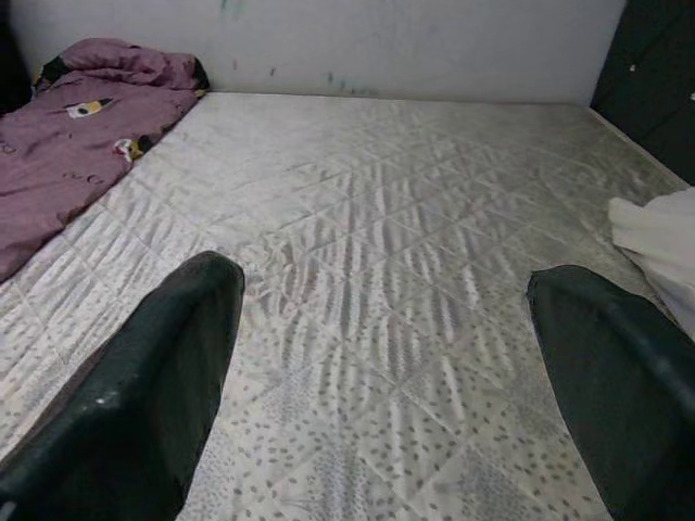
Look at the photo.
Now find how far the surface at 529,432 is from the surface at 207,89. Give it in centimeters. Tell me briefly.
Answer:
The real-world distance between the surface at 207,89 and the surface at 529,432 is approximately 134.9 centimeters.
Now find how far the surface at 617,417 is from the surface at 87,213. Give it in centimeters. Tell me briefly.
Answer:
The real-world distance between the surface at 87,213 and the surface at 617,417 is approximately 94.6 centimeters.
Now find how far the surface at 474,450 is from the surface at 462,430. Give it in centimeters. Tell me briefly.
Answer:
The real-world distance between the surface at 462,430 and the surface at 474,450 is approximately 2.6 centimeters.
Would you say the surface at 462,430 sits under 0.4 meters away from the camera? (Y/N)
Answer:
N.
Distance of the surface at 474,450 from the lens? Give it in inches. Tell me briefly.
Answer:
In this image, the depth of the surface at 474,450 is roughly 19.0 inches.
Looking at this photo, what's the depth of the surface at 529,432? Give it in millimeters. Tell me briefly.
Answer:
The distance between the lens and the surface at 529,432 is 504 millimeters.
